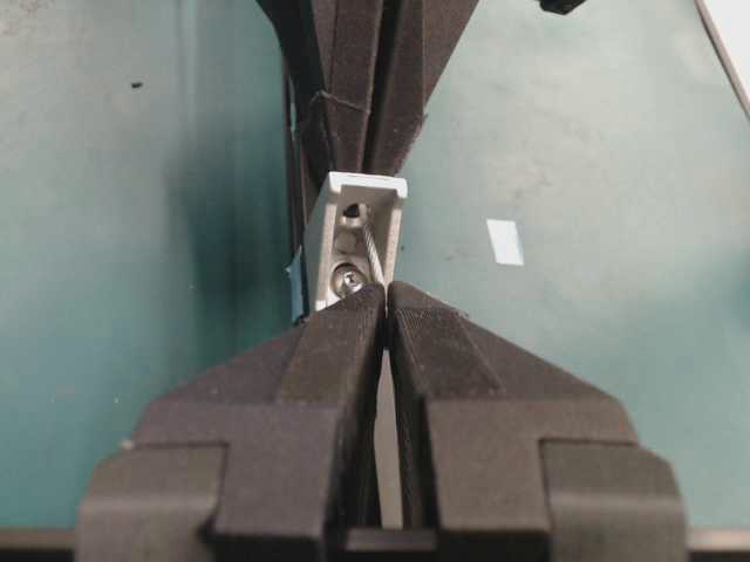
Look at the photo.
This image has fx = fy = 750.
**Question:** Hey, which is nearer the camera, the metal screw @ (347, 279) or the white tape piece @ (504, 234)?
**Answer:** metal screw

